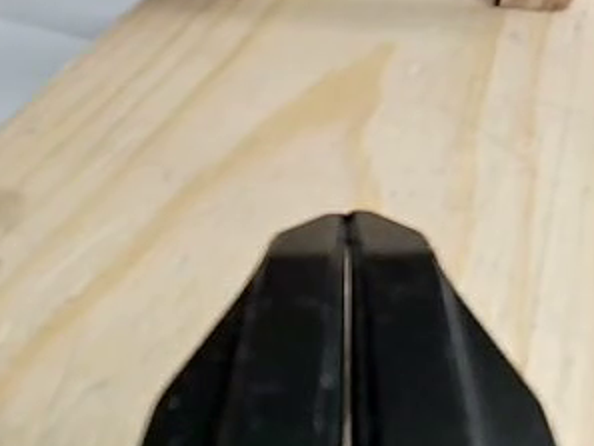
Operator: Range to pixel <17, 201>? Round it.
Robot: about 14 centimeters
Operator: Compare the depth of pixel <593, 291> and pixel <149, 441>. Which is farther?
Robot: pixel <593, 291>
Operator: Depth to pixel <571, 139>, please. Round it.
Robot: about 13 centimeters
Operator: Checking: how far is pixel <257, 201> from my camera right now? Round it.
Robot: about 13 centimeters
Operator: Give me the depth of pixel <503, 199>. Round it.
Robot: about 12 centimeters
